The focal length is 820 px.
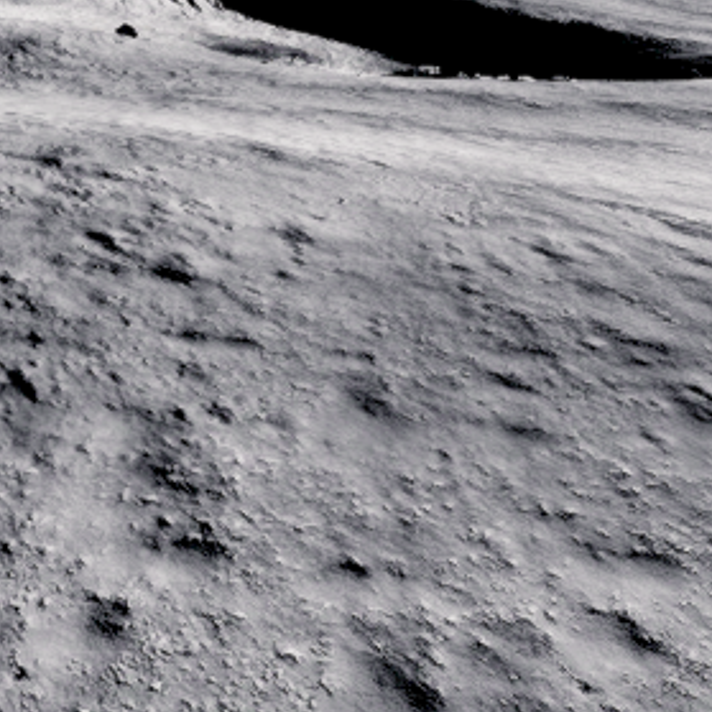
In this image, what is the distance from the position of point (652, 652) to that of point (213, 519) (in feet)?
12.8

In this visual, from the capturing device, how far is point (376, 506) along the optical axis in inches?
328

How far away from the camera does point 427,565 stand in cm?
766

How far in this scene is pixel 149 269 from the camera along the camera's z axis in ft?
43.9

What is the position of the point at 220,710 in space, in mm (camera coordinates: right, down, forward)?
(-955, 2398, 6149)

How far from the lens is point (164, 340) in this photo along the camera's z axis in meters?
11.2

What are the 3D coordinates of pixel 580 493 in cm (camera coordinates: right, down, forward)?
(227, 132, 873)

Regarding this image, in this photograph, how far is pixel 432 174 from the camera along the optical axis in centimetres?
2222

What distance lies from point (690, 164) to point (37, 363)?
96.4 feet

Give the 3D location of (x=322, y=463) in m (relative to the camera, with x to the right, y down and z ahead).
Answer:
(-0.36, 1.05, 8.92)

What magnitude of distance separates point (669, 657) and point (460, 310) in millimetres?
6633

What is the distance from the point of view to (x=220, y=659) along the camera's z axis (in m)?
6.55

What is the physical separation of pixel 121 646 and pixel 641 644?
13.3ft

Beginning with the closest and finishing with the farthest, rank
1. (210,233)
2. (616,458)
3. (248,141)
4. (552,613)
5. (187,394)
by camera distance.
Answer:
(552,613)
(616,458)
(187,394)
(210,233)
(248,141)

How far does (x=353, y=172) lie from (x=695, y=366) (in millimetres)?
12148

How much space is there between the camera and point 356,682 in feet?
21.2

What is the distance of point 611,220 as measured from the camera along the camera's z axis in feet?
59.9

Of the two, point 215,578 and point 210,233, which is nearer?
point 215,578

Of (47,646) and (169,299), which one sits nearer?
(47,646)

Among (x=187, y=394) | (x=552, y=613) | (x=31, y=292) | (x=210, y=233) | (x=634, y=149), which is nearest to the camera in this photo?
(x=552, y=613)

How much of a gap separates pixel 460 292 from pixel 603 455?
4.65 metres

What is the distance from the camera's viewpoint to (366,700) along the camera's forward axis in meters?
6.32

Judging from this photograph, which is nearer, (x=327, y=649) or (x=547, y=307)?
(x=327, y=649)
